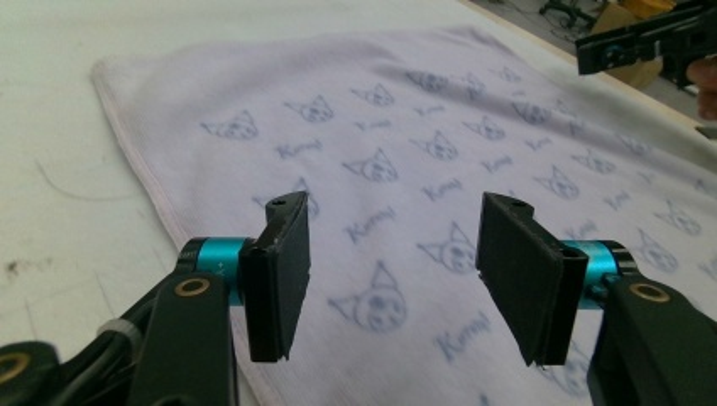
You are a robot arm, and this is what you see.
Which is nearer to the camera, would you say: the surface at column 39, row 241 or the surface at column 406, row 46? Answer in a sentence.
The surface at column 39, row 241 is nearer.

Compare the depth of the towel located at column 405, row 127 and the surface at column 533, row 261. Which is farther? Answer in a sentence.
It's the towel located at column 405, row 127.

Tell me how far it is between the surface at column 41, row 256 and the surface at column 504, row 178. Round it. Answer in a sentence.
It comes to 23 cm.

